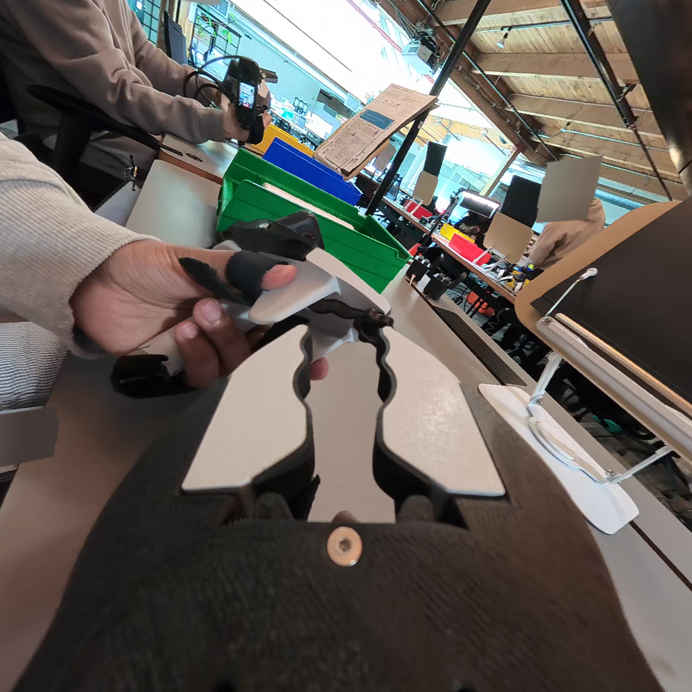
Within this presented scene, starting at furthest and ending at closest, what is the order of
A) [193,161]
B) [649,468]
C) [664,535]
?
[649,468] → [193,161] → [664,535]

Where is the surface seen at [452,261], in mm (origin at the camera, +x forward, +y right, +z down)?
(2250, 823, -655)

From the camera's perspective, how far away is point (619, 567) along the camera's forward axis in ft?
0.970

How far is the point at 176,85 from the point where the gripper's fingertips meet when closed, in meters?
1.073

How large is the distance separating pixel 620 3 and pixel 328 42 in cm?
471.3

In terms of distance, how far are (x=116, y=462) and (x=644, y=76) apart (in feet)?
12.678

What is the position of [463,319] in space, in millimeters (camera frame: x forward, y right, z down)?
(755, 306, -69)

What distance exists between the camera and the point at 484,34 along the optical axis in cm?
483.7

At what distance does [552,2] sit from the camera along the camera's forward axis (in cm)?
328.5

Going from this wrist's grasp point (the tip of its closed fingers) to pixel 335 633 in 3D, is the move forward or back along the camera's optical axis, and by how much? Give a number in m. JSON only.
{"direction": "back", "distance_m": 0.105}

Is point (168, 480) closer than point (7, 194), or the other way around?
point (168, 480)

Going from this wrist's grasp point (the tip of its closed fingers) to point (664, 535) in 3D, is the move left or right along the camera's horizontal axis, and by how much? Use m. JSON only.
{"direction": "right", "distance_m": 0.429}

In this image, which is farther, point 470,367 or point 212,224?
point 470,367

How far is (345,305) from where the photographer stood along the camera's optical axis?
17.7cm

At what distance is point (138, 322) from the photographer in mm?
173

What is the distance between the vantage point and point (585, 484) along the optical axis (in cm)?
38.8

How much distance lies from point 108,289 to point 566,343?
1.475 feet

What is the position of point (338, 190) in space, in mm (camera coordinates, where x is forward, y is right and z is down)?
(844, -23, -453)

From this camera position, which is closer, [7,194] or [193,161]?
[7,194]

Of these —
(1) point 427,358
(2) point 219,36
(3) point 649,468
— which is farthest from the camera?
(2) point 219,36

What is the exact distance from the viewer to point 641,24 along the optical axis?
1.985 metres

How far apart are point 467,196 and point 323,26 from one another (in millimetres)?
5128

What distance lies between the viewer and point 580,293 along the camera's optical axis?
1.242 ft

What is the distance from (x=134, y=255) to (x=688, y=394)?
47.9 cm

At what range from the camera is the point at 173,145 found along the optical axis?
65.8 cm

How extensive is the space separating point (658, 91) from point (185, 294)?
4.009 m

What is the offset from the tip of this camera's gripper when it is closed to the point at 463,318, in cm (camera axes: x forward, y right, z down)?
(61.3, 30.7, -6.6)
